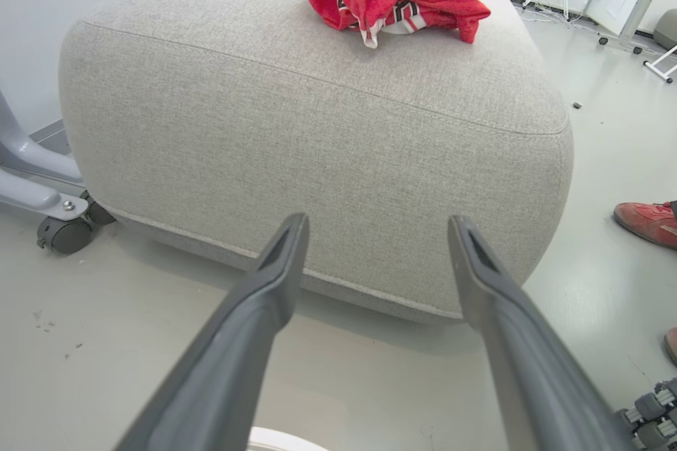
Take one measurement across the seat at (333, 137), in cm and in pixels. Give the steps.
Actual size: about 51.3 cm
Edge pixels: (60, 102), (572, 169)
Size in pixels = sqrt((572 - 60)^2 + (169 - 102)^2) = 516 px
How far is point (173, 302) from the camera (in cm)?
45.9
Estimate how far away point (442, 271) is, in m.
0.347
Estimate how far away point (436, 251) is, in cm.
33.4
